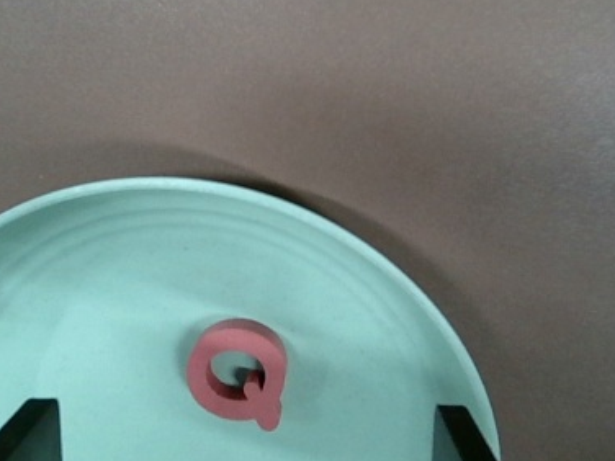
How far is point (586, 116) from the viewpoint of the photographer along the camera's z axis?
189 mm

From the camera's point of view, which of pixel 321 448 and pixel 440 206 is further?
pixel 321 448

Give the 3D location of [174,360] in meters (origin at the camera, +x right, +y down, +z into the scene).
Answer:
(-0.045, 0.043, 0.212)

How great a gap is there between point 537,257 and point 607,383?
52mm

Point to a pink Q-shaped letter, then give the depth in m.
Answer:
[241,375], 0.213 m

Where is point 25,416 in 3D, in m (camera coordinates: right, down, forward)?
(-0.062, 0.041, 0.140)

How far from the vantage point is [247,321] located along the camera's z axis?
0.206 meters

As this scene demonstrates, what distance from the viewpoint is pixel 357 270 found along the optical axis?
0.192 metres

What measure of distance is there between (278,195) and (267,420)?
7.4 cm

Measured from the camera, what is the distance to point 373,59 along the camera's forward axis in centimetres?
18.6

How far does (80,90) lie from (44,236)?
0.152 feet

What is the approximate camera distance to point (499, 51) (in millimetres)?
185

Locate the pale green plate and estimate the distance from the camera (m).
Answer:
(7, 306), 0.205 m

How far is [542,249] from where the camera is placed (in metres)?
0.202

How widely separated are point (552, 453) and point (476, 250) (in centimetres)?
8.0

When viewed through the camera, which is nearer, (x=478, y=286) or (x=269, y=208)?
(x=269, y=208)

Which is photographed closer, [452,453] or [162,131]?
[452,453]

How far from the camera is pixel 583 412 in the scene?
0.718 ft

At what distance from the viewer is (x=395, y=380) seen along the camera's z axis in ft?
0.687
